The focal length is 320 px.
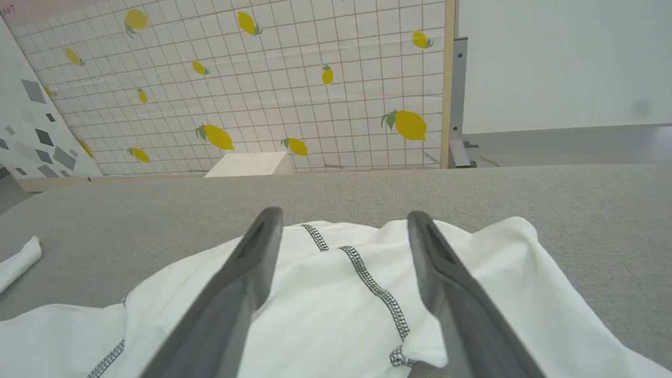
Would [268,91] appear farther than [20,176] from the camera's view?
No

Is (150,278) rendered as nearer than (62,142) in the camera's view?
Yes

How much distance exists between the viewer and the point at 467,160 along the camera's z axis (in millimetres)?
909

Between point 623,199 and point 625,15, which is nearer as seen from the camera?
point 623,199

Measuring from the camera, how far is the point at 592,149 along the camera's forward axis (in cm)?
97.7

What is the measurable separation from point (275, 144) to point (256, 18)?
0.351 metres

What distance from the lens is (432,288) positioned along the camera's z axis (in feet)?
0.275

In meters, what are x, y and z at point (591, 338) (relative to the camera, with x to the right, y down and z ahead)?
(0.140, 0.082, 0.170)

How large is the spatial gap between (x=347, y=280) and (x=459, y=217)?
0.125m

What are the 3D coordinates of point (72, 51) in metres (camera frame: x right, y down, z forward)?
(-0.803, -0.420, 0.921)

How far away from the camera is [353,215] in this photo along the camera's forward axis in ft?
1.060

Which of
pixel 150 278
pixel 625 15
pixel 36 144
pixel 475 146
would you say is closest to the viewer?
pixel 150 278

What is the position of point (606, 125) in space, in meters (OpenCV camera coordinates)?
(0.811, -0.192, 0.933)

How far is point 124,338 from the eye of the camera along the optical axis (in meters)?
0.224

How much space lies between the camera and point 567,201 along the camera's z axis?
292mm

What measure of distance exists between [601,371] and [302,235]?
21.1cm

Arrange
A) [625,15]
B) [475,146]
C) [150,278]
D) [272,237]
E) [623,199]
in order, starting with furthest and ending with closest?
[475,146] → [625,15] → [623,199] → [150,278] → [272,237]

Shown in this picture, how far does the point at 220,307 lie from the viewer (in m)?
0.069

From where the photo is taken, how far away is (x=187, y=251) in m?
0.313

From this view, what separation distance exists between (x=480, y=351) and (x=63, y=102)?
141.5 cm

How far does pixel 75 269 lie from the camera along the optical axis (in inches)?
12.59

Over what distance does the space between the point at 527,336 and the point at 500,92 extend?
0.921 metres

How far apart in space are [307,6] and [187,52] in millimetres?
367
